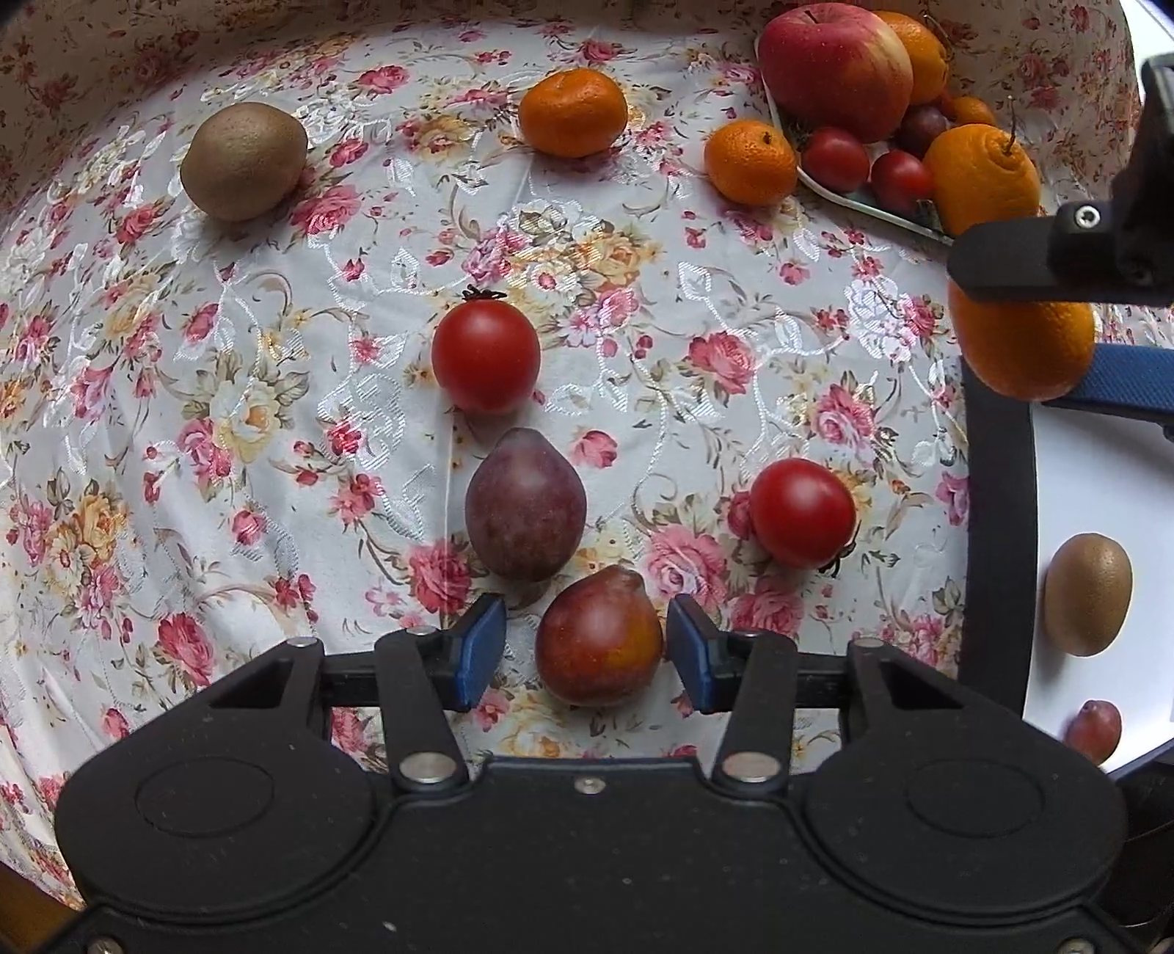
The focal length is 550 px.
**If a scanner read the photo column by column starting from the left, which would it reach first: the brown kiwi seen at <246, 157> or the apple seen at <833, 64>?**
the brown kiwi

**A scanner reads this picture one horizontal line at a time, beginning with the top line. Which of the apple seen at <833, 64> or the cherry tomato seen at <486, 356> does it reach first?**
the apple

**A bar sliding in from the right side of the image would reach which one last, the brown kiwi seen at <246, 157> or the cherry tomato seen at <486, 356>?**
the brown kiwi

**When the cherry tomato seen at <486, 356> is pulled away from the apple seen at <833, 64>, which side of the cherry tomato seen at <486, 356> goes first, right or left?**
left

**In standard image coordinates, where y grows downward, which of the cherry tomato seen at <486, 356> or the brown kiwi seen at <246, 157> has the larger y value?**
the cherry tomato

